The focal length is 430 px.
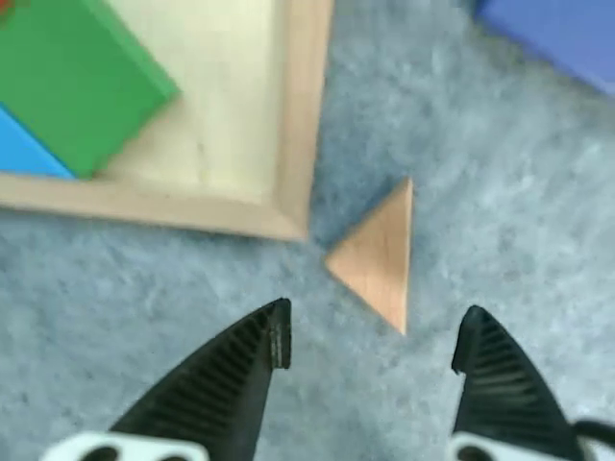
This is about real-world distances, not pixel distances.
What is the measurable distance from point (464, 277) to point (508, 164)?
37mm

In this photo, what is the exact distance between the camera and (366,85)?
11.0 cm

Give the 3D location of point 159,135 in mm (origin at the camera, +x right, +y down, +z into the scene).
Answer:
(-42, -25, 114)

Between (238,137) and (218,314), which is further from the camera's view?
(218,314)

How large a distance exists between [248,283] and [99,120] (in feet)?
0.202

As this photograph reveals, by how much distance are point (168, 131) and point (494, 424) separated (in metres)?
0.100

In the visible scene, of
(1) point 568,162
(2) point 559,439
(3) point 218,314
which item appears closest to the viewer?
(2) point 559,439

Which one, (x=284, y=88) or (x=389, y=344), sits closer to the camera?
(x=284, y=88)

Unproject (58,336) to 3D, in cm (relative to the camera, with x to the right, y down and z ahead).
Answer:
(-8.7, 3.5, 14.5)

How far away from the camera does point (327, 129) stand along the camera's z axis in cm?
11.5

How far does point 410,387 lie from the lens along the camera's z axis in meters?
0.154

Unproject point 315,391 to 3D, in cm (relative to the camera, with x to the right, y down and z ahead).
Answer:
(-0.1, 5.7, 15.5)

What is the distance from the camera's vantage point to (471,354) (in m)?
0.097

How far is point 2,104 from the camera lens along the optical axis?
10.3 centimetres

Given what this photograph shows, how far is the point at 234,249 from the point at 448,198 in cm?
6.4

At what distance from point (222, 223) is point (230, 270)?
0.070ft

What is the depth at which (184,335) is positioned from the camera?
0.475 feet

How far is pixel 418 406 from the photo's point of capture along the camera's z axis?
157 millimetres

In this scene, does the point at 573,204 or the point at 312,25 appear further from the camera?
the point at 573,204

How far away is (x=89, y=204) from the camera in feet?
0.379

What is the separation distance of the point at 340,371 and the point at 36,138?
11.4 cm

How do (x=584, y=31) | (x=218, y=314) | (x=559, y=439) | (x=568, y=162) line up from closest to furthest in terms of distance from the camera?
(x=559, y=439) → (x=584, y=31) → (x=568, y=162) → (x=218, y=314)

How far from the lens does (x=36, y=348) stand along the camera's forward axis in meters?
0.148
